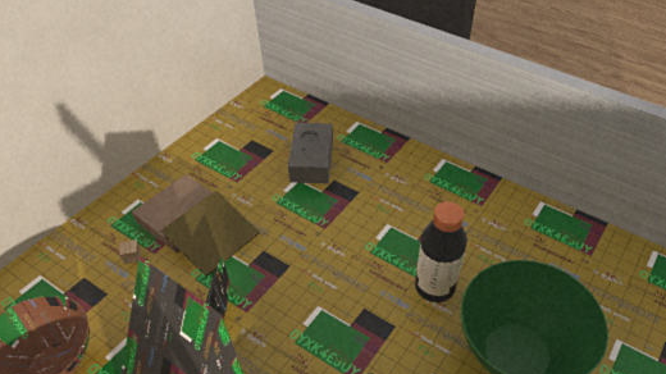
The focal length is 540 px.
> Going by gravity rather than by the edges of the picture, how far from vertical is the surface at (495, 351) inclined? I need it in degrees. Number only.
90
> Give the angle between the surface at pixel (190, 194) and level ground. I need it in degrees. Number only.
0
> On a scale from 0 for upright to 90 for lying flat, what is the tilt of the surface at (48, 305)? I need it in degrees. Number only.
22
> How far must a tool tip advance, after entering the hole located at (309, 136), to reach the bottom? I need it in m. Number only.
0.007
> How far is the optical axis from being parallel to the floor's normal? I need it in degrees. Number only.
45
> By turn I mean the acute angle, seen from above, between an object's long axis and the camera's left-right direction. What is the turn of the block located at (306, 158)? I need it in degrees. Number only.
86
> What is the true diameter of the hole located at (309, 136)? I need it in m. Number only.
0.027
